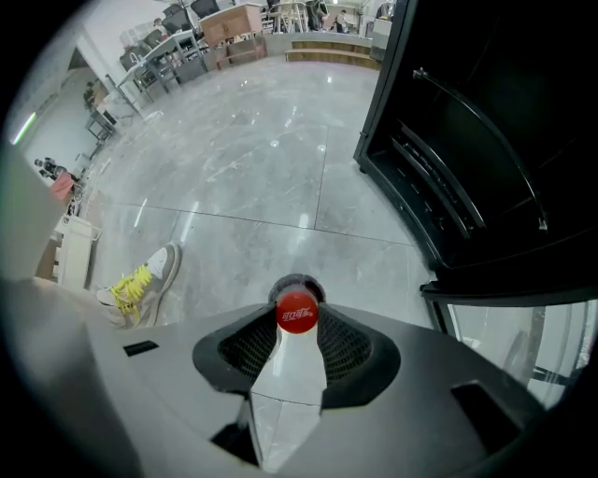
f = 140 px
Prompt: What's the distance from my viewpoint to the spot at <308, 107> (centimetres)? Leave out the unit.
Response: 46.7

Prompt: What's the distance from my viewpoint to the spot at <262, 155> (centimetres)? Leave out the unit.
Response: 39.1

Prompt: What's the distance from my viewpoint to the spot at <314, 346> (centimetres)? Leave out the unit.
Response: 24.4

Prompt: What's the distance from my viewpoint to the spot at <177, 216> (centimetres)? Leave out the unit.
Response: 34.7

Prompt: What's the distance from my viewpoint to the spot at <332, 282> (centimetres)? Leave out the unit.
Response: 28.0

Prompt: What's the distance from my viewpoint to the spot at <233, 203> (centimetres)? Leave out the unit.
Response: 34.6

